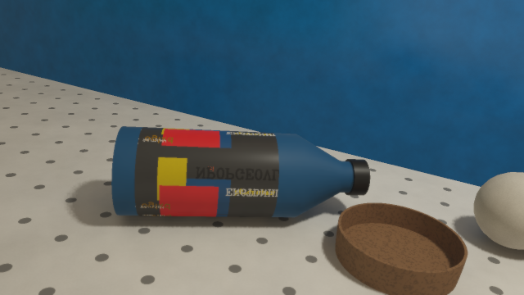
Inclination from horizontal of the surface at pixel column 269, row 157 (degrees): 44
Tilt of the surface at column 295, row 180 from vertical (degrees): 18
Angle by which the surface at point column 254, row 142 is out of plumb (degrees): 70
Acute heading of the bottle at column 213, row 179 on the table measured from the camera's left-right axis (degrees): 7
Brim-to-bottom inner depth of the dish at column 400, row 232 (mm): 17
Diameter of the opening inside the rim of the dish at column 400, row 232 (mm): 82
